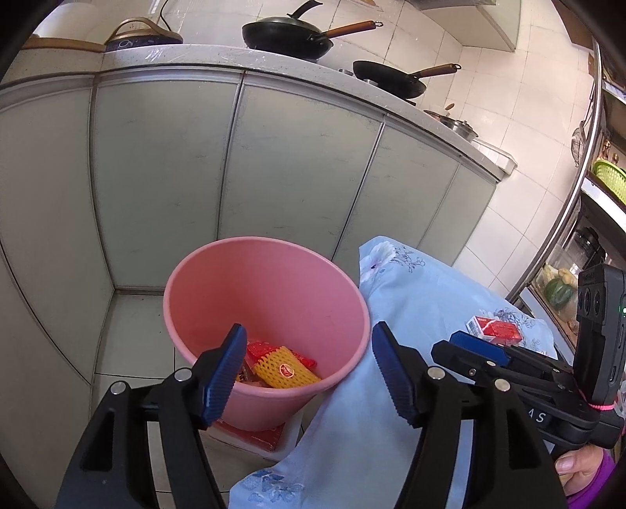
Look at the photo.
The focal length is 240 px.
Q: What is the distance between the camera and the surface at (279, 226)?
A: 69.5 centimeters.
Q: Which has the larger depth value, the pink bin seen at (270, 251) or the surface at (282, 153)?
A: The surface at (282, 153).
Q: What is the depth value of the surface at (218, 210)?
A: 59.9 centimeters.
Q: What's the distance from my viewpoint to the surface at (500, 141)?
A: 81.0 centimeters.
